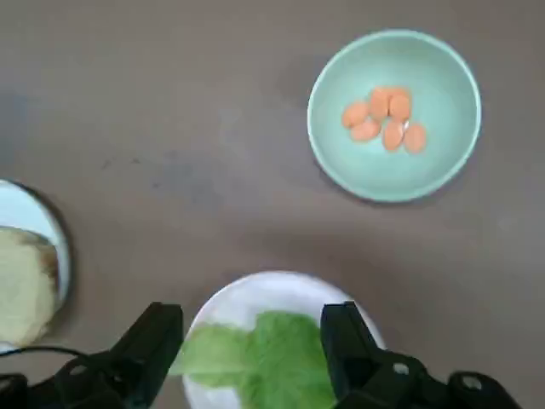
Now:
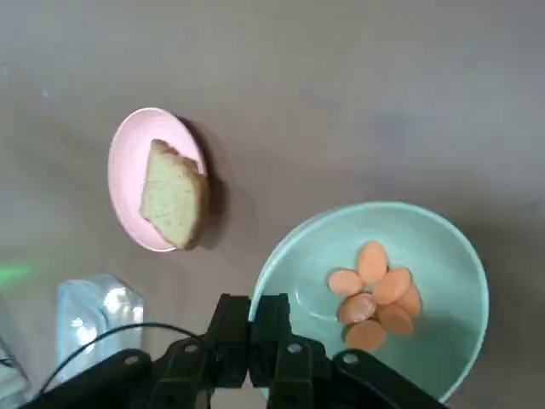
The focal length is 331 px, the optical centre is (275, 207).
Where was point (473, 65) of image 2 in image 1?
[62, 59]
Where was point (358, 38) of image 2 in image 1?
out of view
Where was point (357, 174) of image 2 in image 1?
out of view
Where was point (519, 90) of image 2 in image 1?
[90, 80]
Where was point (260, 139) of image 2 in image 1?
out of view
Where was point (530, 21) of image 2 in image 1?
[91, 31]
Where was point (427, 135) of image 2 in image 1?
[37, 113]
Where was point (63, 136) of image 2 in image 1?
out of view
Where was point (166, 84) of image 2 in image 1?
out of view
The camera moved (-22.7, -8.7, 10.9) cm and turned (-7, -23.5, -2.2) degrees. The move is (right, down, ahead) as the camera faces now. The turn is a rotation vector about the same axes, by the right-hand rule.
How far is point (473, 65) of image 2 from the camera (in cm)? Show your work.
In image 1: (62, 59)
Lens distortion: small
Without the rotation = (62, 59) rotated by (7, 23.5, 2.2) degrees = (220, 30)
Disparity in x = 220 − 473 = -253 px
Pixels from centre = 220 − 275 = -55 px
Depth = (focal length × move right − pixels from centre × move ahead) ÷ disparity = (331 × (-22.7) − (-55) × 10.9) ÷ (-253) = (-7513.7 − (-599.5)) ÷ (-253) = -6914.2 ÷ (-253) = 27.3 cm
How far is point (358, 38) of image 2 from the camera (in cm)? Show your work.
In image 1: out of view, so can't triangulate
Estimated depth ≈ 31.2 cm
